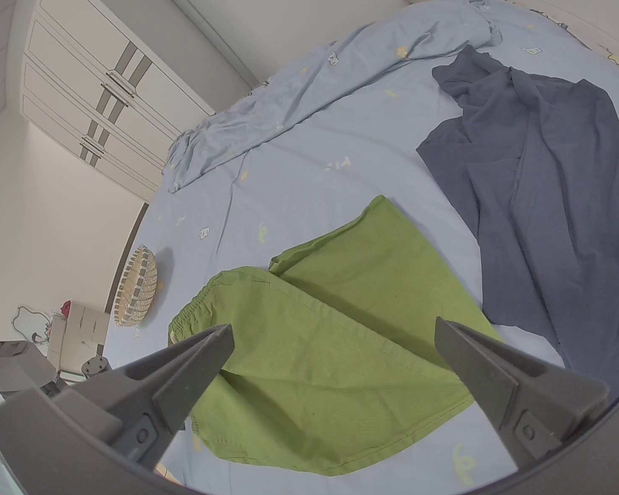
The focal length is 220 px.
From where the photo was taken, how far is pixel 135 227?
2904mm

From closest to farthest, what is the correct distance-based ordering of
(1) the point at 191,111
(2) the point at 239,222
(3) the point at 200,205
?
(2) the point at 239,222 < (3) the point at 200,205 < (1) the point at 191,111

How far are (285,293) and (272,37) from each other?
1595mm

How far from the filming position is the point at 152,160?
1448 mm

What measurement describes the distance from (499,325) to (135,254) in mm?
959

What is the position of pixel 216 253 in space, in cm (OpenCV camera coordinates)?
(-21.6, 1.7, 49.1)

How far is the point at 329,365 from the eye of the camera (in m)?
0.253

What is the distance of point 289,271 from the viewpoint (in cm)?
33.8

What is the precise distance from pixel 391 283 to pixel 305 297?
0.110 metres

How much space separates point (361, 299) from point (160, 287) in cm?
62.4

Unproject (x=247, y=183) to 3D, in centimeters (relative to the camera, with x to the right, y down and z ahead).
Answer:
(-16.1, -16.3, 54.0)

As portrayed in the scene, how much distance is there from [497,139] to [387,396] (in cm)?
35.2

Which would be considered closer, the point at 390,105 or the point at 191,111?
the point at 390,105

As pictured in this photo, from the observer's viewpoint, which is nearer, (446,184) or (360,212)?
(446,184)

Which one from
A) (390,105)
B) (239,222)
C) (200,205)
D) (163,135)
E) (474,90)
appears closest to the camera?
(474,90)

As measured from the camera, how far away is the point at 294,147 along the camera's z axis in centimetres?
49.0

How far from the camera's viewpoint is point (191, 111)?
1.068 metres

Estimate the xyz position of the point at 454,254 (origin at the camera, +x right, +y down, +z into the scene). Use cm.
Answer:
(17.0, 1.1, 22.5)

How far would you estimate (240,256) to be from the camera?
1.435 ft

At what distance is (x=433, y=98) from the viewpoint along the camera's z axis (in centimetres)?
31.6

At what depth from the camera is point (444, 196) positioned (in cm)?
25.5

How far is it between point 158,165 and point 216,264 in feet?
5.247

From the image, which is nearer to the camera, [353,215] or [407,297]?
[407,297]
